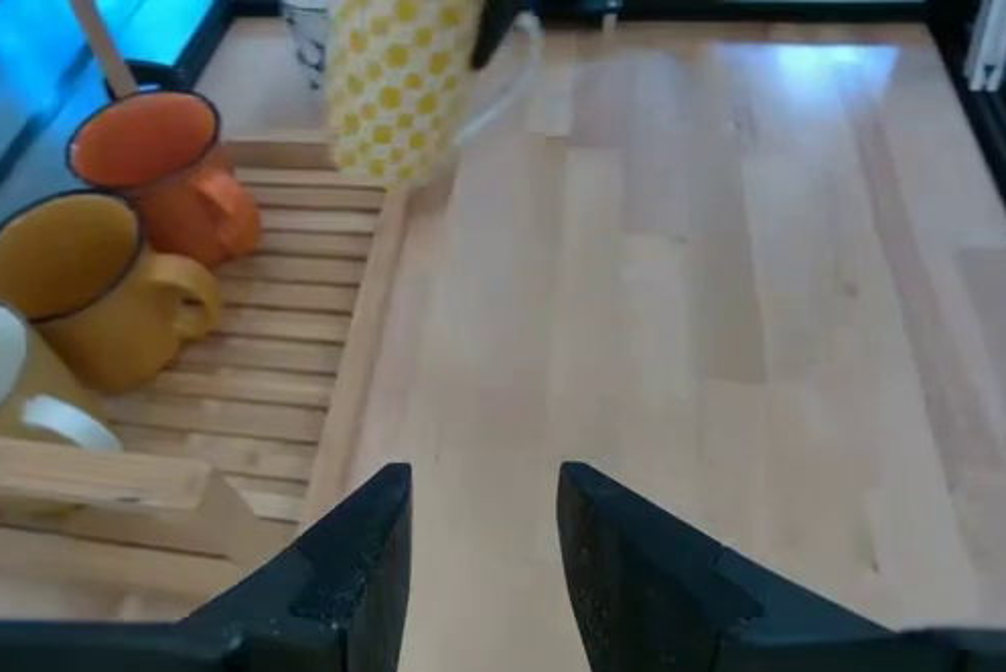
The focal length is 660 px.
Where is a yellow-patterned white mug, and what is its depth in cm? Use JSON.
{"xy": [400, 74], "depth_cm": 32.8}
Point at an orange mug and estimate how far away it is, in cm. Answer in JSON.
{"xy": [147, 155], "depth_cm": 50.5}
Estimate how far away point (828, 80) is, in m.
0.605
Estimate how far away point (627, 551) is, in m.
0.077
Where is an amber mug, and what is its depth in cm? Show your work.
Position in the image: (116, 301)
Endpoints: (13, 215), (176, 353)
Size in the image = sqrt((176 - 13)**2 + (353 - 215)**2) = 214 px
Actual size ~ 13.8 cm
Distance from the camera = focal length * actual size / size in the image = 660 * 13.8 / 214 = 42.6 cm
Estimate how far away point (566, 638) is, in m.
0.360
